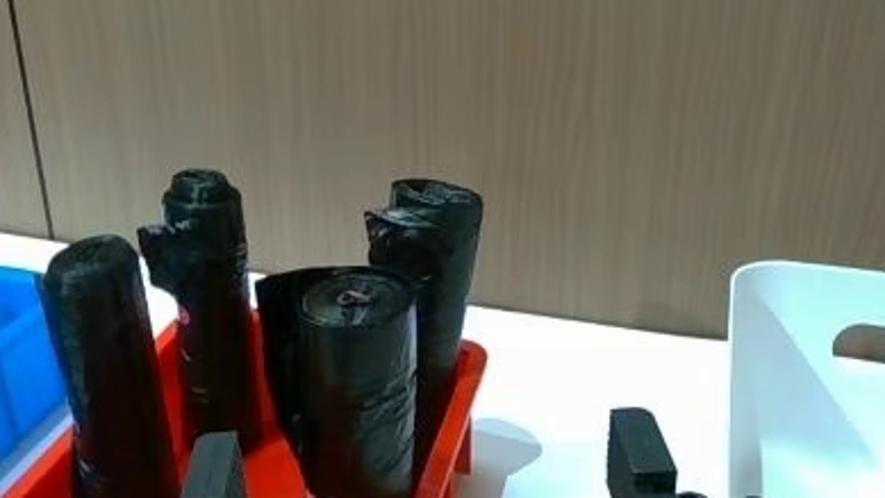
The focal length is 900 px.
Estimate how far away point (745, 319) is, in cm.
46.2
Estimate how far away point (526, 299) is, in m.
0.647
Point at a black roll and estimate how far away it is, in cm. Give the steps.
Pixel: (123, 471)
Endpoints: (68, 395), (158, 382)
Span in pixels = √((158 - 68)² + (395 - 382)²) = 91 px
True span ≈ 3.7 cm
Distance from the camera = focal length · true span / span in pixels = 900 · 3.7 / 91 = 36.6 cm
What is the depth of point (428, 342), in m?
0.436
